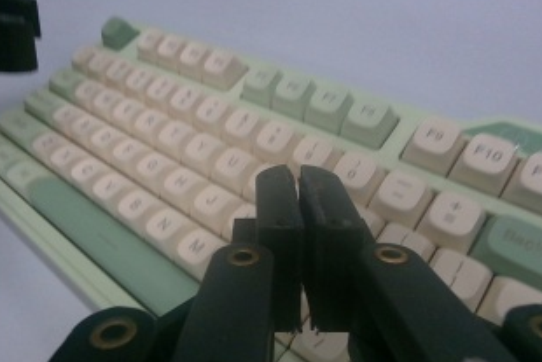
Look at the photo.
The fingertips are 5.4 cm off the tabletop.
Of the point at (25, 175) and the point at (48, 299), the point at (25, 175) is higher.
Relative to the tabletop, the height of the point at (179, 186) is 3.1 cm.
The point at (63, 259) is 2.1 cm above the tabletop.
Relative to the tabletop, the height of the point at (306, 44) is 0.0 cm.
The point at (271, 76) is 3.9 cm above the tabletop.
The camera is 14.9 cm above the tabletop.
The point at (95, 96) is 3.1 cm above the tabletop.
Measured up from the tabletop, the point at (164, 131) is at 3.1 cm.
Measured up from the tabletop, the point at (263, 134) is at 3.5 cm.
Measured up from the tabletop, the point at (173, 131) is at 3.1 cm.
